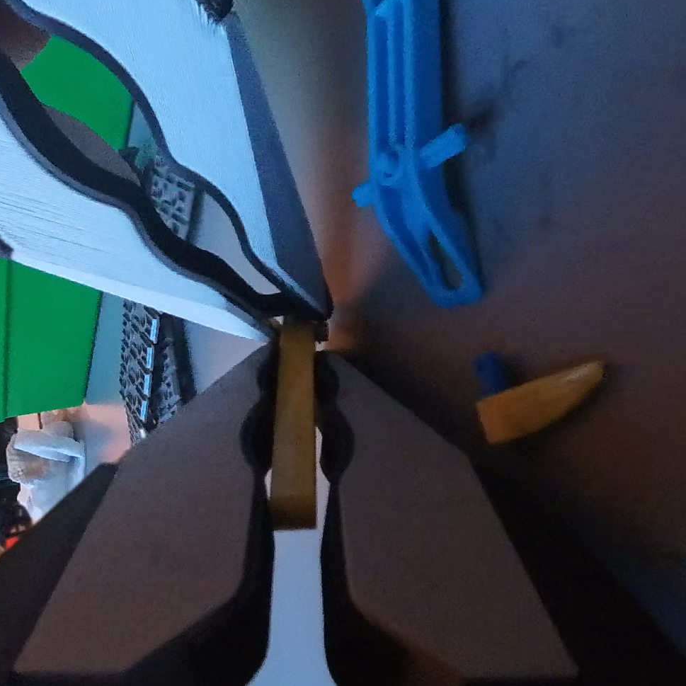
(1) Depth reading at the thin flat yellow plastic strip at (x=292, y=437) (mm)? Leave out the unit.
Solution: 110
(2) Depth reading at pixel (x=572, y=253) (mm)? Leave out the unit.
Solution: 100
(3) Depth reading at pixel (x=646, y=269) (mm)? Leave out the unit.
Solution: 90
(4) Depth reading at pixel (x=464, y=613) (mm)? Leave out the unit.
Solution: 69
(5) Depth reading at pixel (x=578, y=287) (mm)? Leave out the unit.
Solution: 98
